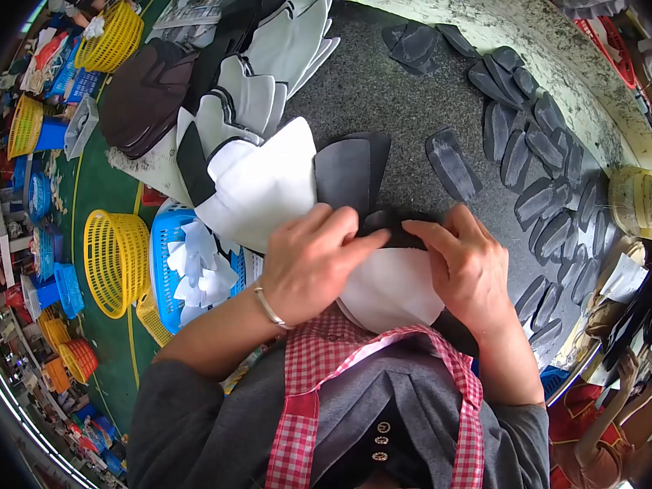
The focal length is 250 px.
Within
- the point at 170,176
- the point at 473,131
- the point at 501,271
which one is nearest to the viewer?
the point at 501,271

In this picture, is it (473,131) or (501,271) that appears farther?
(473,131)

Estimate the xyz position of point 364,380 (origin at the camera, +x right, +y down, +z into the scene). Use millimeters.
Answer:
(33, 119, 193)

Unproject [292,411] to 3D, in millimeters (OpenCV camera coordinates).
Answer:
(-28, 131, 165)

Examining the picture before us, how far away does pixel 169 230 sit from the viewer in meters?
0.874

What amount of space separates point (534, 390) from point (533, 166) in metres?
0.300

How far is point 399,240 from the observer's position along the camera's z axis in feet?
0.893

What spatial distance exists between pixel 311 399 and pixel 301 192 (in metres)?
0.208

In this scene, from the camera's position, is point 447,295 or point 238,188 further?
point 238,188

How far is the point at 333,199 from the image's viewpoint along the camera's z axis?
0.269 meters

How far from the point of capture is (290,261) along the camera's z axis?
0.731 feet

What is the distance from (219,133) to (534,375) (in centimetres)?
49.0

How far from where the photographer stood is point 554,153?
22.3cm

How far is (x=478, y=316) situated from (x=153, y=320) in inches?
60.28

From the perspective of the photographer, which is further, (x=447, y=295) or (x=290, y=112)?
(x=290, y=112)

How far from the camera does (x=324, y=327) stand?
289mm

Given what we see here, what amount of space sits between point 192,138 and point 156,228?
69.4 centimetres

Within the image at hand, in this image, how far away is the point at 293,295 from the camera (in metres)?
0.225

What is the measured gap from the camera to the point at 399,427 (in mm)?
172

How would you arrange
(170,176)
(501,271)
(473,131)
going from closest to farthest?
(501,271) → (473,131) → (170,176)

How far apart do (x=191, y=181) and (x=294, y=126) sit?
166 millimetres

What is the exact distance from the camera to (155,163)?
0.324 meters

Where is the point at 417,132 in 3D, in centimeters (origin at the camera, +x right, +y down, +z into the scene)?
(10.6, -13.1, 25.7)
